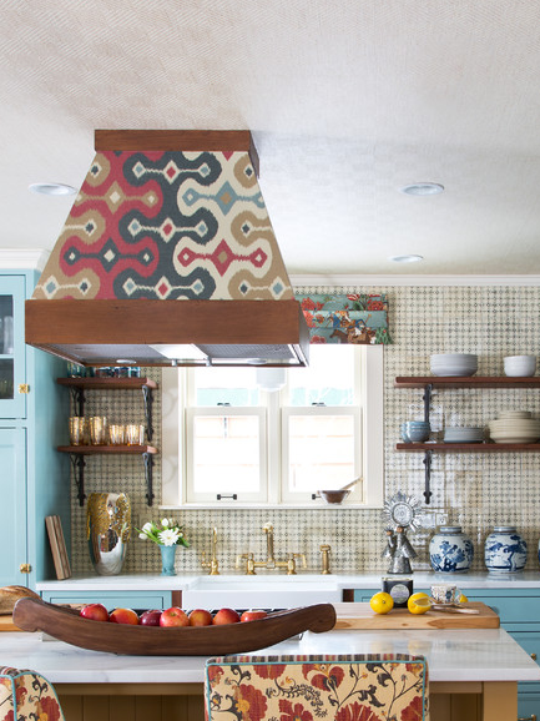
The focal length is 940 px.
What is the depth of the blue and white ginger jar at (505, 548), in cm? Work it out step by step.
Endpoints: (505, 525), (505, 571)
Real span ~ 23.7 cm
Span in the image = 571 - 525 = 46 px
Depth = focal length * real span / span in the image = 940 * 23.7 / 46 = 484.3 cm
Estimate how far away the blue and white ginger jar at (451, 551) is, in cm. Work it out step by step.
Endpoints: (451, 525), (451, 572)
Real span ~ 24.3 cm
Span in the image = 572 - 525 = 47 px
Depth = focal length * real span / span in the image = 940 * 24.3 / 47 = 486.0 cm
